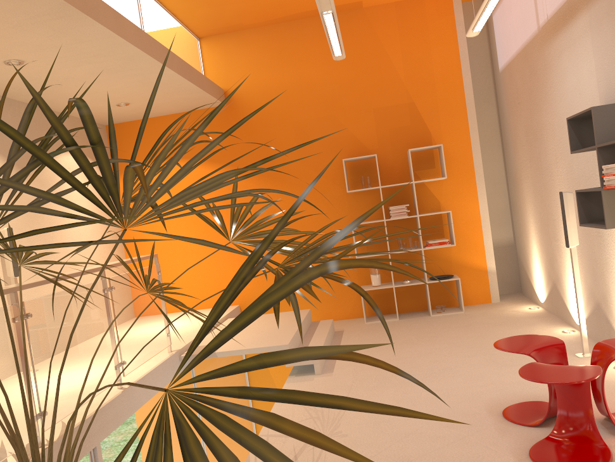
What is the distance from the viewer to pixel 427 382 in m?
4.35

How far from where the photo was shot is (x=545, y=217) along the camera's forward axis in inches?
227

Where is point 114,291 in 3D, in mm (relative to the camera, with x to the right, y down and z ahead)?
(-1423, 443, 4130)

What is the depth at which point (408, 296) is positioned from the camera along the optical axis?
710 centimetres

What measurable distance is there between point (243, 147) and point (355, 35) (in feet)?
6.52

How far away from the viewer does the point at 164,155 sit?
1249 mm

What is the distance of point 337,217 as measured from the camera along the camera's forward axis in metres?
7.16

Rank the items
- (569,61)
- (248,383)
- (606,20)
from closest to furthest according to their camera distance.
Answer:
(606,20)
(569,61)
(248,383)

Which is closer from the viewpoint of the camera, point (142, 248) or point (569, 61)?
point (569, 61)

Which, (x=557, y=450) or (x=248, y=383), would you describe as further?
(x=248, y=383)

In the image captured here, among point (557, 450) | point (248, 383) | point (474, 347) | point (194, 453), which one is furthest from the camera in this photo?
point (248, 383)

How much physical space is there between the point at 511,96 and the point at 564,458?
15.1 ft

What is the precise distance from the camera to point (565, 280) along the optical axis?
5406 mm

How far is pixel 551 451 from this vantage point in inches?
116

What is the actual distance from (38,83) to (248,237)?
11.6 feet

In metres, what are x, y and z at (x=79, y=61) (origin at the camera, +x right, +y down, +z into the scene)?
(-1.91, -1.42, 4.70)

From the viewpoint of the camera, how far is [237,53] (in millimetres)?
7210

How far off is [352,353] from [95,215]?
0.79m

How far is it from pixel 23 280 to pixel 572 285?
517 centimetres

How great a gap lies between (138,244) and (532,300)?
5062 mm

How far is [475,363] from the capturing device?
465cm

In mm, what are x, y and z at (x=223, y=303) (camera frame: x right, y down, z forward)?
(-174, 151, 1166)

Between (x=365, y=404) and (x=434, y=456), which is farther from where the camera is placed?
(x=434, y=456)
